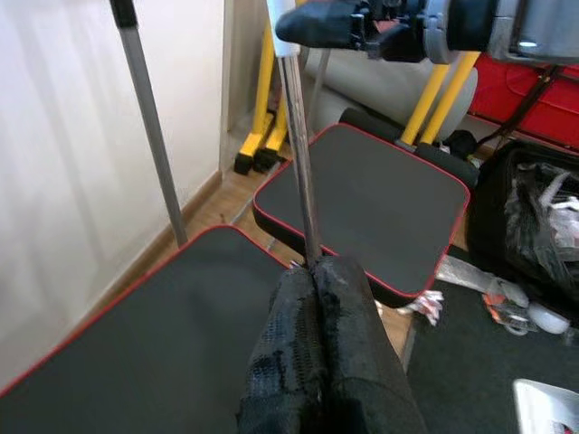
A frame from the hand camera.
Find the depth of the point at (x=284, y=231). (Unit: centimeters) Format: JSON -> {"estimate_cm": 54.9}
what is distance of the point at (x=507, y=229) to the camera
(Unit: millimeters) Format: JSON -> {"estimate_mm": 967}
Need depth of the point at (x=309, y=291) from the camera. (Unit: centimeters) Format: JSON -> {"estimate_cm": 8.3}
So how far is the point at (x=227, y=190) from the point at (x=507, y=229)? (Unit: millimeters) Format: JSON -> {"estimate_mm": 808}
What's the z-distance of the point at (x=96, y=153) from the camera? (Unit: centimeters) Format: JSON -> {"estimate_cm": 63.2}
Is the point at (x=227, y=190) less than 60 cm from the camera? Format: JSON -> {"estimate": false}
